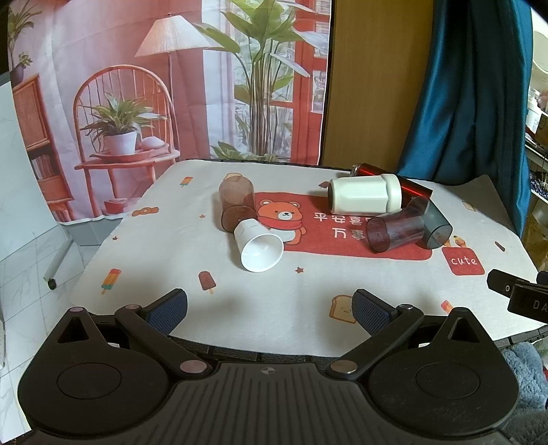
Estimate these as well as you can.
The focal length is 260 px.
> I'd like the distance from the camera to the spot at (177, 42). (Unit: cm)
56.0
> Where in the image do you see a plain wooden panel, and how far from the camera (in cm)?
(373, 85), 59.1 cm
> Which has the larger distance to the camera, the spot at (126, 287) or the spot at (83, 165)?
spot at (83, 165)
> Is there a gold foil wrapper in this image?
No.
> How far from the camera would you say the printed backdrop at (136, 85) is? (Unit: cm)
62.8
